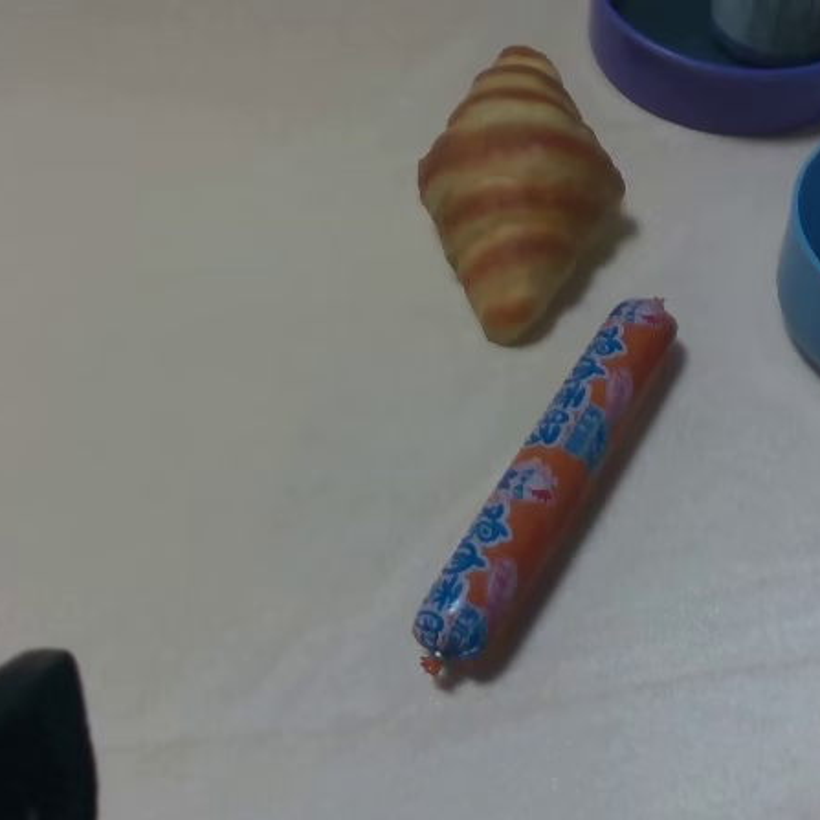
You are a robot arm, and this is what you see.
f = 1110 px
Going 0.1 m along the direction the fingers point: short of the sausage seen at (543, 485) still? (yes/no)
Yes
Quick one: lateral offset from the jaws to the sausage seen at (543, 485)?
Right by 0.014 m
